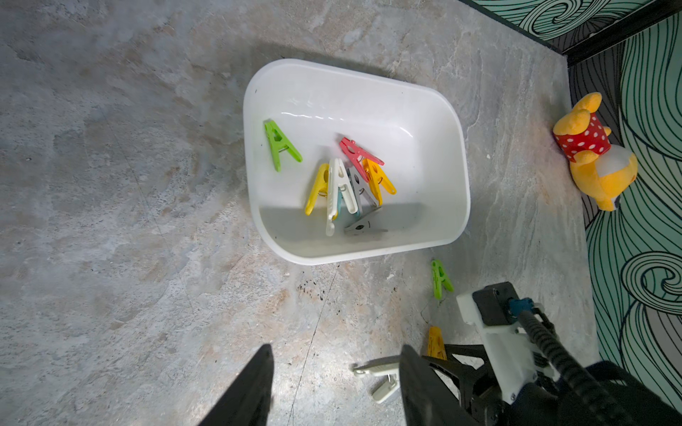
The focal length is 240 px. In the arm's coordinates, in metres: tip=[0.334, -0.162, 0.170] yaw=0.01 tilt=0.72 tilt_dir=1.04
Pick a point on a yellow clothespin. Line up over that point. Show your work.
Yellow clothespin: pixel (377, 176)
Spot straight below the gripper: (270, 291)
Error right in the image ≈ 0.122 m
Error up in the image ≈ 0.123 m
Image right, in the arm's axes = (cos(yaw), sin(yaw)) = (cos(0.01), sin(0.01)) = (1.000, 0.010)
Image up, in the arm's axes = (-sin(yaw), cos(yaw)) = (-0.010, 1.000)
Move = error right × image right + error up × image up = 0.122 × (1.000, 0.010) + 0.123 × (-0.010, 1.000) = (0.121, 0.124) m
Goal = tip + move = (0.334, -0.162) + (0.121, 0.124) = (0.455, -0.038) m
Distance to move = √(0.121² + 0.124²) = 0.173 m
Lined up before moving (within 0.02 m)? 0.173 ≥ 0.02, so no
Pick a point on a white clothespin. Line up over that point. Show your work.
White clothespin: pixel (339, 182)
Spot straight below the gripper: (270, 291)
Error right in the image ≈ 0.067 m
Error up in the image ≈ 0.107 m
Image right, in the arm's axes = (cos(yaw), sin(yaw)) = (cos(0.01), sin(0.01)) = (1.000, 0.010)
Image up, in the arm's axes = (-sin(yaw), cos(yaw)) = (-0.010, 1.000)
Move = error right × image right + error up × image up = 0.067 × (1.000, 0.010) + 0.107 × (-0.010, 1.000) = (0.066, 0.108) m
Goal = tip + move = (0.334, -0.162) + (0.066, 0.108) = (0.400, -0.054) m
Distance to move = √(0.066² + 0.108²) = 0.127 m
Lined up before moving (within 0.02 m)? 0.127 ≥ 0.02, so no
